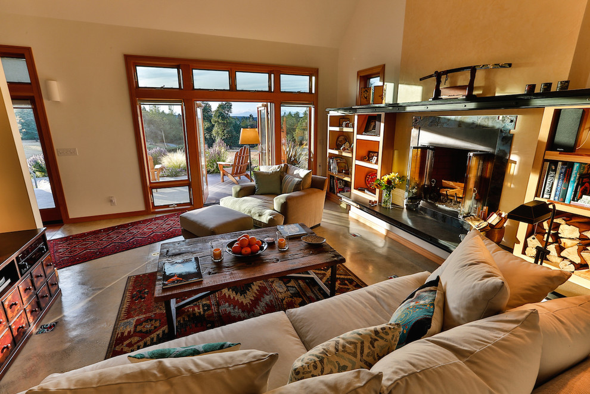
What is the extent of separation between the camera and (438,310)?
1.21 m

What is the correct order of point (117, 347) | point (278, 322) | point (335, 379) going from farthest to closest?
point (117, 347)
point (278, 322)
point (335, 379)

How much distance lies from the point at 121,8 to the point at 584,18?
5128mm

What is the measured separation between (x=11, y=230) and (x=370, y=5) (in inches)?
213

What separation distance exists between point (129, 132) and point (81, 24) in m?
1.54

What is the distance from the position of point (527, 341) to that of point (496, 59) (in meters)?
2.83

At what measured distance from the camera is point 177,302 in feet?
7.99

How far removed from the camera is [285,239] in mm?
2668

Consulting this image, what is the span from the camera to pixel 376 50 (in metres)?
4.43

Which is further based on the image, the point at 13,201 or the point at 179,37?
the point at 179,37

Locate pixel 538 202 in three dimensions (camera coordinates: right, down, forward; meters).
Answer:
(1.40, 0.03, 1.62)

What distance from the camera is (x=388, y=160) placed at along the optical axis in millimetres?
4156

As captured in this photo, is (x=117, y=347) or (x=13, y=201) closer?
(x=117, y=347)

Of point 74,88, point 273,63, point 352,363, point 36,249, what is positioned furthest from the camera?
point 273,63

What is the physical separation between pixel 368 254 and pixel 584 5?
2802mm

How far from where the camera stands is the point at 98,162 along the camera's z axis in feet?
14.5

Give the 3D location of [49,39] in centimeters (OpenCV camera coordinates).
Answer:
(-340, -217, 388)

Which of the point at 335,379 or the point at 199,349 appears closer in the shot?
the point at 335,379

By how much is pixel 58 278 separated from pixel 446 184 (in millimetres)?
4370

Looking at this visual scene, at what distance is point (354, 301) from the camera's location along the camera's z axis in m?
1.71

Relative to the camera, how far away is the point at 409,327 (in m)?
1.16

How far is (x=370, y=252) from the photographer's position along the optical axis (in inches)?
136

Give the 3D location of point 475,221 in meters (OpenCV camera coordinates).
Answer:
(1.93, 0.26, 3.01)
